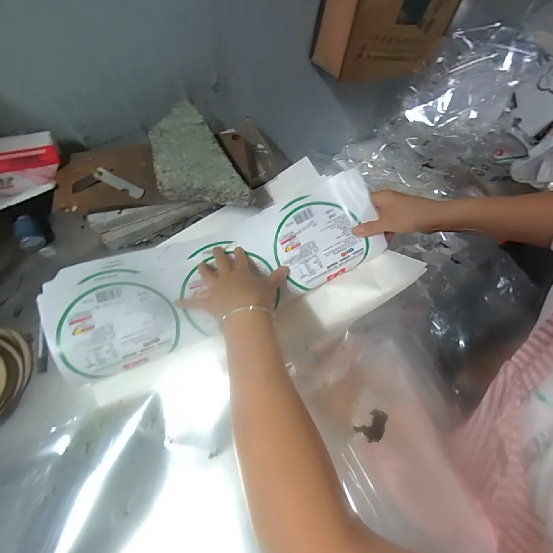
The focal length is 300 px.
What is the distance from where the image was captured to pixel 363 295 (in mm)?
456

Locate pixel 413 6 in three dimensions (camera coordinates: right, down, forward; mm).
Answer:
(238, -469, 524)

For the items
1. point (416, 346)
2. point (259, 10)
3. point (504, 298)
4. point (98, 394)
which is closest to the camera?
point (98, 394)

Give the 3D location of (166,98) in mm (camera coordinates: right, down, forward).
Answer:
(-204, -330, 562)

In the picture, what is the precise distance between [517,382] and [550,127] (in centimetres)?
69.1

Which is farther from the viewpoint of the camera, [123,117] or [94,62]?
[123,117]

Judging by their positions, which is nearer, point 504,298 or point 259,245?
point 259,245

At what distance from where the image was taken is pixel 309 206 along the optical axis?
0.485 metres

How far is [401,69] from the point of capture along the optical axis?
2.076 ft

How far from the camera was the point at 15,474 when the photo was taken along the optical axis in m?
0.390

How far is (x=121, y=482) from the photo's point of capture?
1.186 ft

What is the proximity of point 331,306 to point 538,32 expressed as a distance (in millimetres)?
1067

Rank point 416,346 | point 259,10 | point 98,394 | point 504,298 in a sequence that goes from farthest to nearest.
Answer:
point 504,298 → point 259,10 → point 416,346 → point 98,394

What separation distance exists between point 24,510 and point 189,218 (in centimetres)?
45.1

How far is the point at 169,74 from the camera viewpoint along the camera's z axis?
0.533 metres

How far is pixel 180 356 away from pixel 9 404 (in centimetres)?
24.2

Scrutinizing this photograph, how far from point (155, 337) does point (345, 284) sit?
0.944ft

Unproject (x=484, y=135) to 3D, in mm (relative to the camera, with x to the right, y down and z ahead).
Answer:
(392, -266, 570)

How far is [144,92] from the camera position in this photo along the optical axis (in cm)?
54.4

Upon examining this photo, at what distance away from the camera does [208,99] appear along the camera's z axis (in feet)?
1.915

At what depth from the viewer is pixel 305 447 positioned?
0.224 metres

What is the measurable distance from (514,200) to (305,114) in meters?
0.518

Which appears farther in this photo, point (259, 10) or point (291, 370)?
point (259, 10)
